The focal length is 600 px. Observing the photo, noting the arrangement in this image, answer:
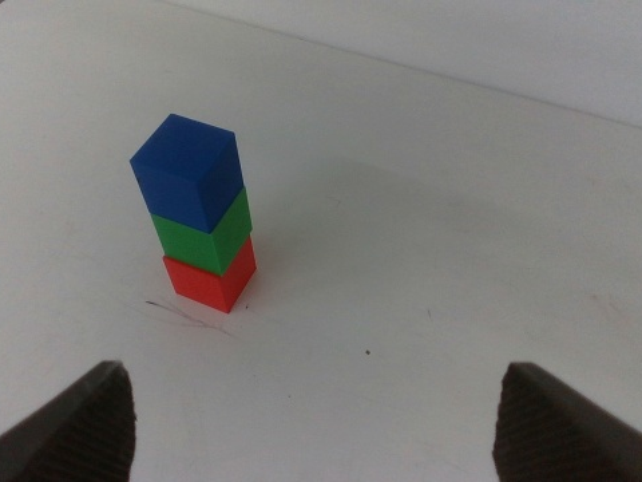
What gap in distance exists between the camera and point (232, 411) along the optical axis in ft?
1.42

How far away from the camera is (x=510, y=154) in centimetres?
58.5

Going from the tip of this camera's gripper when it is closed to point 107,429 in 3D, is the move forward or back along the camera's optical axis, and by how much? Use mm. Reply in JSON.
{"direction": "back", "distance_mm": 20}

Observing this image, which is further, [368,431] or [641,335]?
[641,335]

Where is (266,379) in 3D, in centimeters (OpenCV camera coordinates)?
(-4.0, 10.3, 44.8)

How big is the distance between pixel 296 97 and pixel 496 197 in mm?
228

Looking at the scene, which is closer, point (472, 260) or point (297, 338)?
point (297, 338)

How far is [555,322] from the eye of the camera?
0.47m

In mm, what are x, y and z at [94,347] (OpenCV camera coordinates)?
(-178, 84, 467)

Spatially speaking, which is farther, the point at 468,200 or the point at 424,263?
the point at 468,200

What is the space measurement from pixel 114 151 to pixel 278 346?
0.910 feet

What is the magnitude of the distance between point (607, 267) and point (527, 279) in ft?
0.22

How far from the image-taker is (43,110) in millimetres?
636

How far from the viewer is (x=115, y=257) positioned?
52.1cm

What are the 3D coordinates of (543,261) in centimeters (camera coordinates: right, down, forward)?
(18.2, 1.7, 50.9)

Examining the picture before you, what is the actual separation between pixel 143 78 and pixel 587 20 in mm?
445

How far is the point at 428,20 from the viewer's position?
62.7 centimetres

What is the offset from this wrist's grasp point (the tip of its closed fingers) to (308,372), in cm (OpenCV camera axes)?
(-0.9, 6.7, 33.2)

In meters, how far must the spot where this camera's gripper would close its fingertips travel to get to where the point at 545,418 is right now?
0.04

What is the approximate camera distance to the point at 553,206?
0.55m

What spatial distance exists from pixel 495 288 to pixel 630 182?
0.583 ft

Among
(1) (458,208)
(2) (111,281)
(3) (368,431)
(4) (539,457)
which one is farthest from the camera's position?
(1) (458,208)

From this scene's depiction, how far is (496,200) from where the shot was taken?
55.1cm

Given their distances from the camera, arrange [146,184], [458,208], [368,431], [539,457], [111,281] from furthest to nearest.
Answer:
[458,208] > [111,281] > [368,431] > [146,184] > [539,457]

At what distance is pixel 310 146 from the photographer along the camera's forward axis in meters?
0.59

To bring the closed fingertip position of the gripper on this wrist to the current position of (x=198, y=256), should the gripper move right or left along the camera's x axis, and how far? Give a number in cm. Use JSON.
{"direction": "left", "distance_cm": 8.7}

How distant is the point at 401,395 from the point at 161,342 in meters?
0.19
